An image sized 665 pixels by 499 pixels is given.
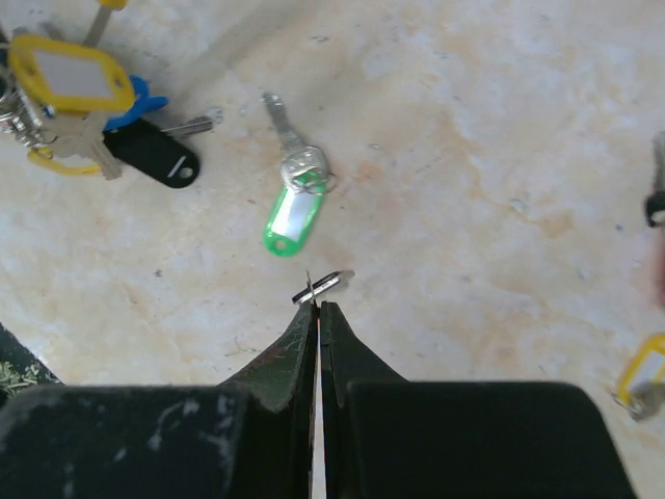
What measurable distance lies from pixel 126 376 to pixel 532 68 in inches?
11.03

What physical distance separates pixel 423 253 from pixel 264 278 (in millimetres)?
89

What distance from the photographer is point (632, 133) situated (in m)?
0.223

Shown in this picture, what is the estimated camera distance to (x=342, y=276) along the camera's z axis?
0.745 feet

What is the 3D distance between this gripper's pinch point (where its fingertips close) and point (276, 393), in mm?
81

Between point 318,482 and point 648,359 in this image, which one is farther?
point 648,359

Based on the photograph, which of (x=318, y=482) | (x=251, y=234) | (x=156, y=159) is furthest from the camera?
(x=251, y=234)

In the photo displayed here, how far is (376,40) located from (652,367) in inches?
10.02

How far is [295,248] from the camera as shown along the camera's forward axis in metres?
0.221

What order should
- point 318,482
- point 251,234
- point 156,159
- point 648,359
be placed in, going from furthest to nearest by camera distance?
1. point 648,359
2. point 251,234
3. point 156,159
4. point 318,482

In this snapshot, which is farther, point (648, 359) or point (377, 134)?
point (648, 359)

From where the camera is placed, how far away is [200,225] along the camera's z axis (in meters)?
0.217

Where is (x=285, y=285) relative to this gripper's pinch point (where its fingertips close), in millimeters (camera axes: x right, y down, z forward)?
(-22, -2, 77)

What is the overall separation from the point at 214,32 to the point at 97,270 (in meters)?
0.139

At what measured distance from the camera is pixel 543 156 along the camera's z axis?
0.728 ft

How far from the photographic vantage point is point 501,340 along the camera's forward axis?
240mm

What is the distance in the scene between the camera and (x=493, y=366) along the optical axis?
0.243 m

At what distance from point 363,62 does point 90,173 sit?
15.2cm

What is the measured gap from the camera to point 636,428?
25.7 centimetres

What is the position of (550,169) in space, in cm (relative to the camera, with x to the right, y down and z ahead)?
(12.0, -4.6, 22.3)

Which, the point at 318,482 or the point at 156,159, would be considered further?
the point at 156,159

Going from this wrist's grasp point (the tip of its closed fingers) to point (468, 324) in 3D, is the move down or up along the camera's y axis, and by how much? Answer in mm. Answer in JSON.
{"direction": "down", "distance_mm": 22}

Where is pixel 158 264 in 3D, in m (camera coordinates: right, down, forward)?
(-0.094, 0.006, 0.220)

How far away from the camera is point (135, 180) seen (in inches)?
8.31

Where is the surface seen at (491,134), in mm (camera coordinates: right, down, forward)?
(86, -64, 218)

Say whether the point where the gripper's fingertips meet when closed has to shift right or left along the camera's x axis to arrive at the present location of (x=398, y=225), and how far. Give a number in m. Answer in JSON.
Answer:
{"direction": "right", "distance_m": 0.040}

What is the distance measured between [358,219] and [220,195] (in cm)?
7.5
